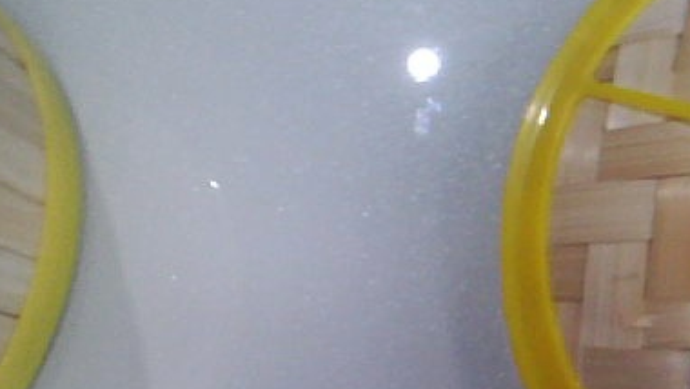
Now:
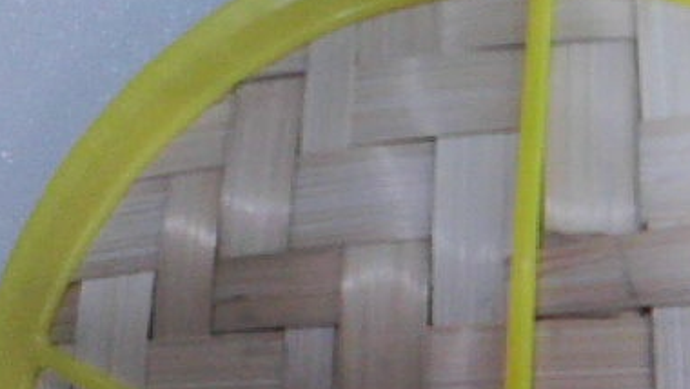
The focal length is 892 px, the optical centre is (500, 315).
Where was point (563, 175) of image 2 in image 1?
out of view
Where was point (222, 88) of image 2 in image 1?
out of view
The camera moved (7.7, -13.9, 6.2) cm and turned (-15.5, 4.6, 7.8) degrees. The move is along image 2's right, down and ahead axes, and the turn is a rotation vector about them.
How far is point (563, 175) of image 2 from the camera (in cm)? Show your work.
Match in image 1: out of view, so can't triangulate
Depth by eye ~ 14.6 cm
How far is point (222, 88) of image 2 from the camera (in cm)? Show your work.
Match in image 1: out of view, so can't triangulate
Depth by eye ~ 16.0 cm
